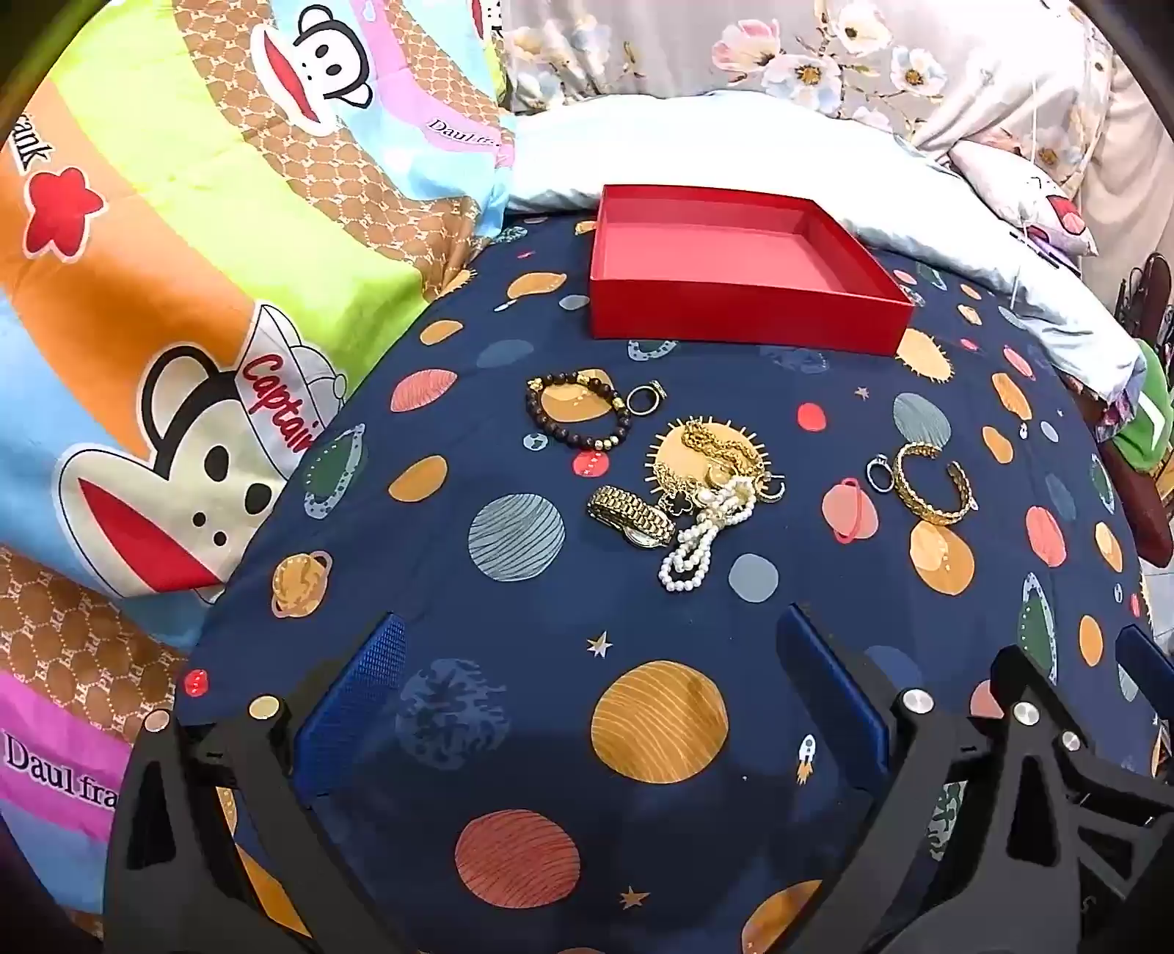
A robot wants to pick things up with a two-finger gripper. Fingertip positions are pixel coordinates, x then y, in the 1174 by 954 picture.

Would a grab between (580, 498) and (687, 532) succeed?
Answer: No

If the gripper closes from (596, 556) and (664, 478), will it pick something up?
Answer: Yes

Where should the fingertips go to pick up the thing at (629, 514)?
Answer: [[616, 547], [645, 488]]

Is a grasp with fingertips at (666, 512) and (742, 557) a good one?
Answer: Yes

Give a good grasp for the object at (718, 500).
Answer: [[674, 517], [737, 547]]

